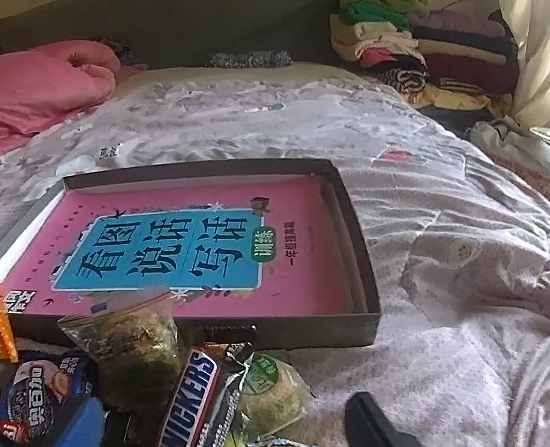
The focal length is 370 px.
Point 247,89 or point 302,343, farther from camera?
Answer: point 247,89
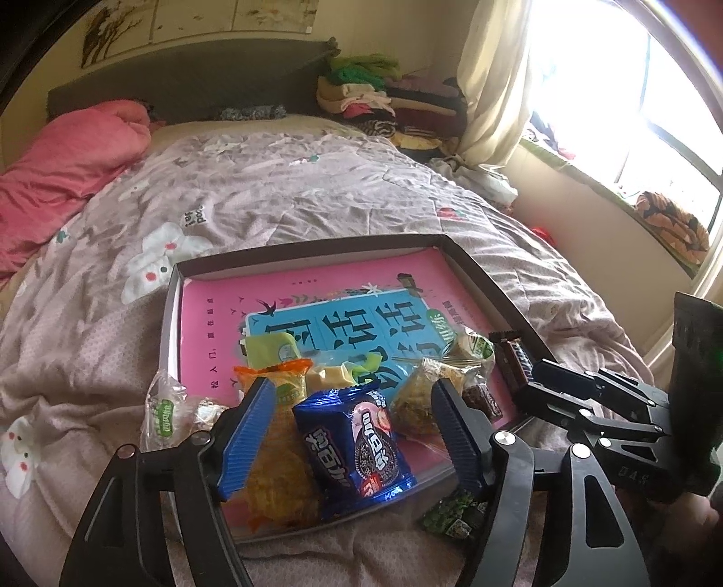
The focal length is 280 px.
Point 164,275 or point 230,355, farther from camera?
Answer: point 164,275
